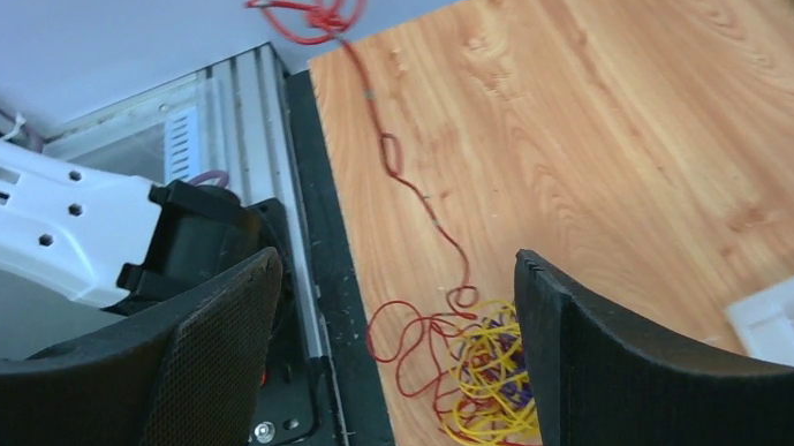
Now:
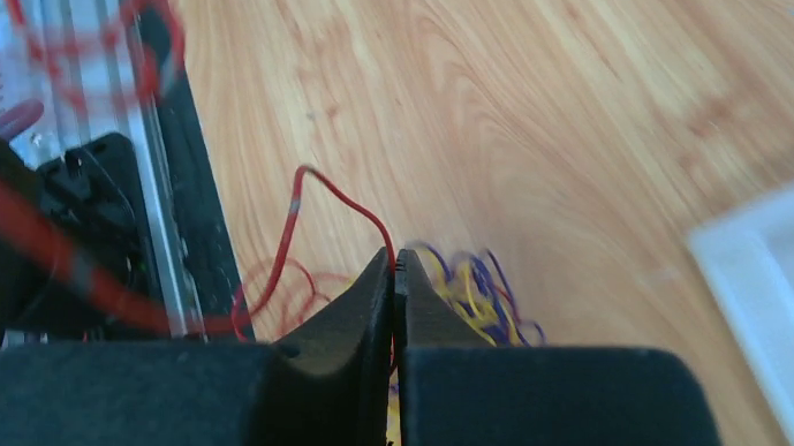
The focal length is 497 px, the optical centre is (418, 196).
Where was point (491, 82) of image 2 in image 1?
[569, 180]
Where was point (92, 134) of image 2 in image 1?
[254, 197]
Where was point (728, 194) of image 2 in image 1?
[761, 279]
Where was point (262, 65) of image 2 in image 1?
[388, 155]
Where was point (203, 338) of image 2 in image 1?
[330, 362]
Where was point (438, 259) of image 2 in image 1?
hidden
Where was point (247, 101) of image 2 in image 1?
[376, 182]
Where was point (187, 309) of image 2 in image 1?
[320, 339]
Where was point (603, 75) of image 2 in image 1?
[659, 180]
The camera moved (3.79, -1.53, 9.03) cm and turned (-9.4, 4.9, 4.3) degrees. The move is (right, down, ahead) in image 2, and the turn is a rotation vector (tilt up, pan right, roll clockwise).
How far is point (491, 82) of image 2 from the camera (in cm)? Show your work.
Same point in image 1: (569, 180)
Lens distortion: small
Without the rotation = (569, 180) rotated by (9.4, -4.9, -4.3) degrees = (522, 89)
Parallax in x = 522 - 491 = 31 px
Pixels from centre = 522 - 418 = 104 px
Depth = (focal length × move right - pixels from centre × move ahead) / parallax = (497 × 3.79 - 104 × 9.03) / 31 = (1883.63 - 939.12) / 31 = 944.51 / 31 = 30.5 cm
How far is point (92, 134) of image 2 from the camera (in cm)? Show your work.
Same point in image 1: (254, 197)
Lens distortion: small
Without the rotation = (254, 197) rotated by (9.4, -4.9, -4.3) degrees = (201, 128)
Parallax in x = 201 - 92 = 109 px
Pixels from centre = 201 - 418 = -217 px
Depth = (focal length × move right - pixels from centre × move ahead) / parallax = (497 × 3.79 - (-217) × 9.03) / 109 = (1883.63 - (-1959.51)) / 109 = 3843.14 / 109 = 35.3 cm
